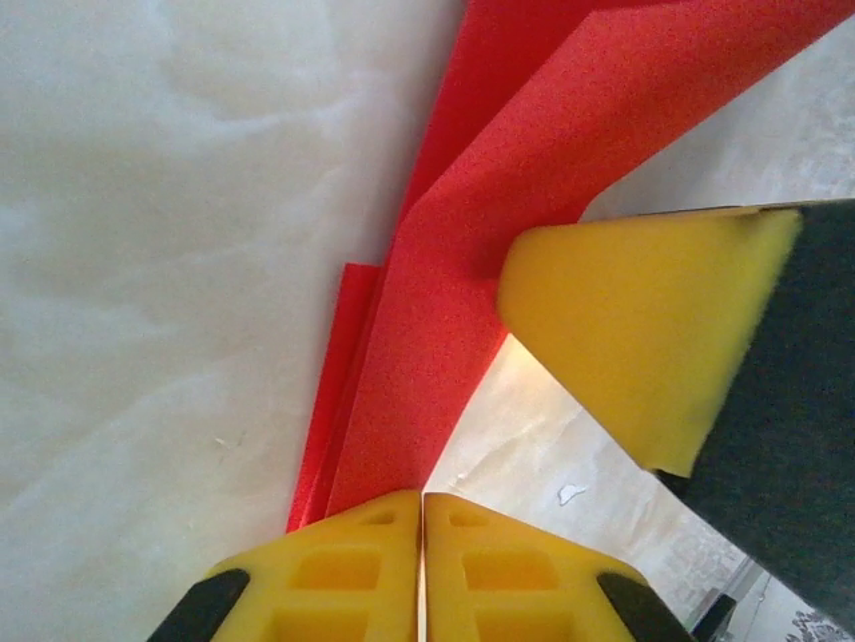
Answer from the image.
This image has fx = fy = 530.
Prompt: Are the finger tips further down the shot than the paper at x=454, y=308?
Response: Yes.

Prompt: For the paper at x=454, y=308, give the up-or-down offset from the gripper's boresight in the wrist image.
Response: Up by 3.5 cm.

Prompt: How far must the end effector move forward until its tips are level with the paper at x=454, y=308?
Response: 1.2 cm.

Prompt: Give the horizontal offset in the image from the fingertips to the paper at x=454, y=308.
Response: Right by 0.5 cm.

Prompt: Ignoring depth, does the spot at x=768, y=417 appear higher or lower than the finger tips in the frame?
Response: Higher.

